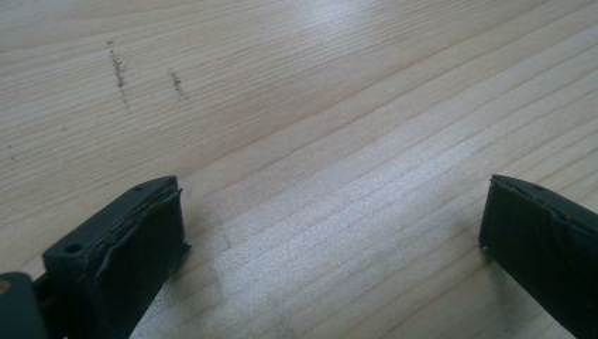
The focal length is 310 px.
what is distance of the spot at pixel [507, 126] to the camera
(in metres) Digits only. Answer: 0.116
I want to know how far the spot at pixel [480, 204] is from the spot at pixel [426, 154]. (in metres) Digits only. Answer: 0.024
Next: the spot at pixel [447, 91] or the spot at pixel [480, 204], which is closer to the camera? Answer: spot at pixel [480, 204]
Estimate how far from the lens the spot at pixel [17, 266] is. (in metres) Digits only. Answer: 0.095
